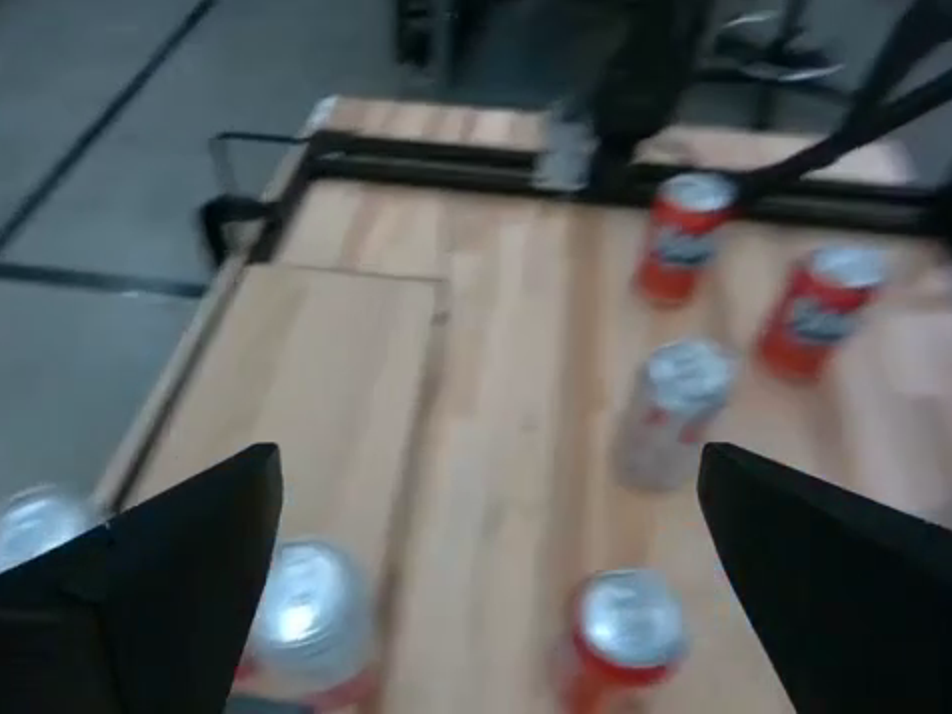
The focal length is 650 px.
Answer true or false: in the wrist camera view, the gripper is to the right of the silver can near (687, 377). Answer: false
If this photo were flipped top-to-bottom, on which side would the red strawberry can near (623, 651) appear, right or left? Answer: right
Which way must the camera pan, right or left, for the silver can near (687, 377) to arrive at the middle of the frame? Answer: right
